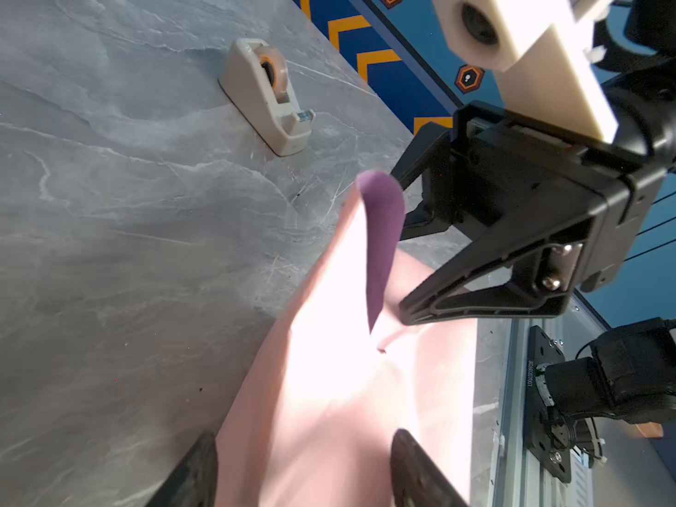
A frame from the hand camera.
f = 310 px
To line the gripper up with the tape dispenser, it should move 3.7 centimeters left and 9.6 centimeters up.
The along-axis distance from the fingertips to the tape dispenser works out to 31.7 centimeters.
